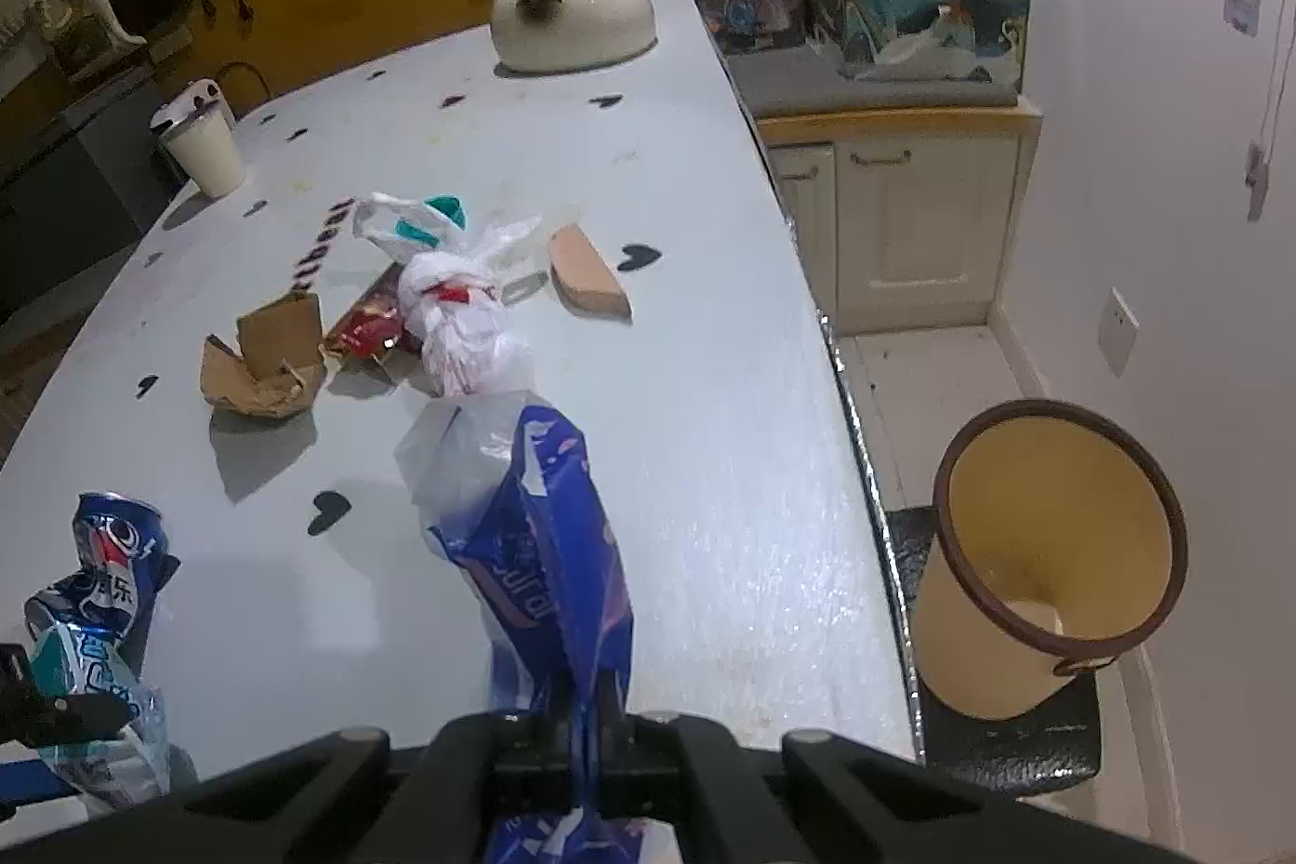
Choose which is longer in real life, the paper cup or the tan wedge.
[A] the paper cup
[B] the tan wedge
A
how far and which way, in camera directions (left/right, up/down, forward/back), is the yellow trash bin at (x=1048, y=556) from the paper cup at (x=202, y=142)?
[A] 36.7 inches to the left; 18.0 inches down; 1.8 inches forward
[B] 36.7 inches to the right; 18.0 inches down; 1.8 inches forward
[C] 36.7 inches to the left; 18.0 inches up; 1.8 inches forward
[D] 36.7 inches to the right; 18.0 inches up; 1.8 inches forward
B
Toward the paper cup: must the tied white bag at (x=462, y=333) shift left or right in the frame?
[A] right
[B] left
B
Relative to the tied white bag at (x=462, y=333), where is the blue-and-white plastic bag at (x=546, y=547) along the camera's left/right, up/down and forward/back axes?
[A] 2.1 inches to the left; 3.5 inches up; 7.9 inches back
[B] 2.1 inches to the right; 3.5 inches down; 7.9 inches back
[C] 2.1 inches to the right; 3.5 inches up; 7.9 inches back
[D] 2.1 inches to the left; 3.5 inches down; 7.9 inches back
B
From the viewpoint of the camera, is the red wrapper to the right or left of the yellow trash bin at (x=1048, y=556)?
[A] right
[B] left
B
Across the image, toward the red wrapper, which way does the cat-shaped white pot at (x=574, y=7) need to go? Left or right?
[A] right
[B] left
B
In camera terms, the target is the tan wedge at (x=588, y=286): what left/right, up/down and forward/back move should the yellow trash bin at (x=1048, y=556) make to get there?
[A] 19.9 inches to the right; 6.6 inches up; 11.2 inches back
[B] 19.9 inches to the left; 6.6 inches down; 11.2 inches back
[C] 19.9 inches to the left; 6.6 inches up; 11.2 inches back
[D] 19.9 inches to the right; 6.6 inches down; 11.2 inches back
C
